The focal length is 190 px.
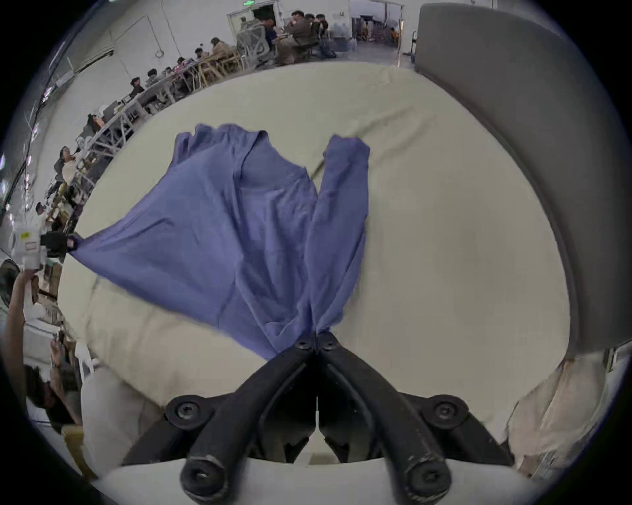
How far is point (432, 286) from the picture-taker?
222 millimetres

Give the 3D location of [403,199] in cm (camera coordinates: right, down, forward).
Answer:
(13.1, -8.0, 25.3)

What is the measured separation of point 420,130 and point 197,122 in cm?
70.3

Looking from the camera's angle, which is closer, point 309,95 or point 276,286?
point 276,286

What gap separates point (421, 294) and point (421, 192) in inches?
6.16

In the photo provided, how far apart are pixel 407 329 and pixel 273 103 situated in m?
0.641

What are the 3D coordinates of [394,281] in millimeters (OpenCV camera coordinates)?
(103, 38, 230)

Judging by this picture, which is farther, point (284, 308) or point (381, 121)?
point (381, 121)

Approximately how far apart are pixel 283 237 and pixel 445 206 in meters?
0.247

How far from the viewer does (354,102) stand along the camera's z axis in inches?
15.62

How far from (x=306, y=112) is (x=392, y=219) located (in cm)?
36.3

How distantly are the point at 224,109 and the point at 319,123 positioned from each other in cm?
41.5

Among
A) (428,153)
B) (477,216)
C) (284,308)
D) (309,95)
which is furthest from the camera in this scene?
(309,95)

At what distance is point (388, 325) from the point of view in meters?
0.215

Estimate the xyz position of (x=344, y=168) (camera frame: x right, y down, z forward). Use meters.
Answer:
(0.046, -0.135, 0.280)

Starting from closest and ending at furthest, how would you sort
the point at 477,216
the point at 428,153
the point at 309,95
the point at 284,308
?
the point at 284,308, the point at 477,216, the point at 428,153, the point at 309,95

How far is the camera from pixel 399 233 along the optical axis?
0.773ft

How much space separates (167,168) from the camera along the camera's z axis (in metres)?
0.368

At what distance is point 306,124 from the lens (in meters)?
0.357

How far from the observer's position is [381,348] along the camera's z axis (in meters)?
0.207

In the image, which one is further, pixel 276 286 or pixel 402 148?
pixel 402 148

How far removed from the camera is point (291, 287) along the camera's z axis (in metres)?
0.187

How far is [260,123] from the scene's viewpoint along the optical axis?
384mm
